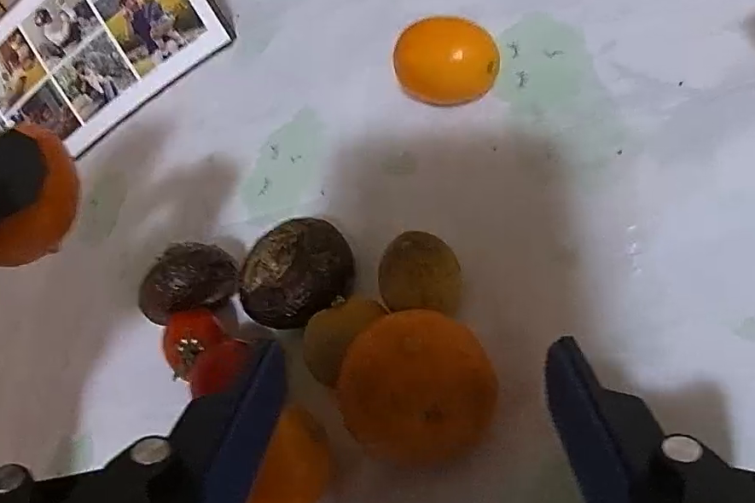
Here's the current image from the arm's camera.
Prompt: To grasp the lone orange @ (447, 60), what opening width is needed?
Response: ~0.044 m

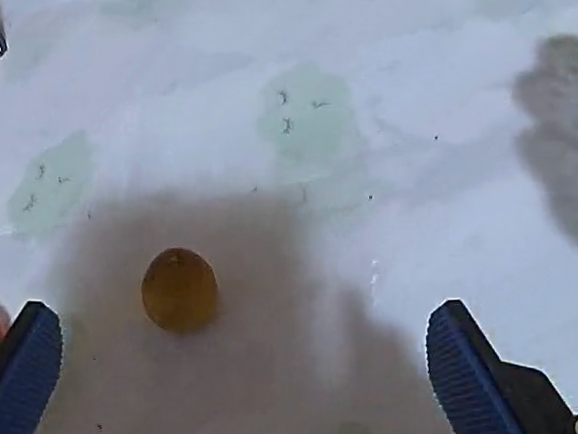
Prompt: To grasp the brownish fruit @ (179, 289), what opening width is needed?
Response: ~0.025 m

